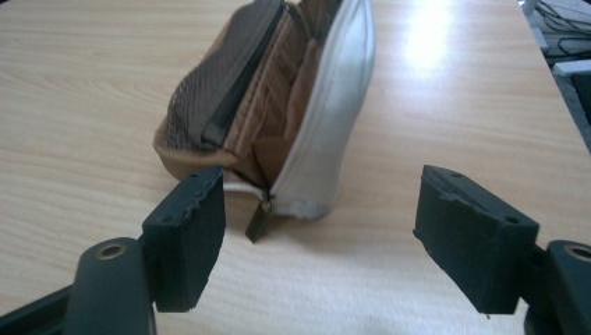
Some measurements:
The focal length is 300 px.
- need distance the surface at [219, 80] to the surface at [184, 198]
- 5.1 inches
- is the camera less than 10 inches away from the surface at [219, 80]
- yes
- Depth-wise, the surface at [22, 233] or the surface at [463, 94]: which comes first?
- the surface at [22, 233]
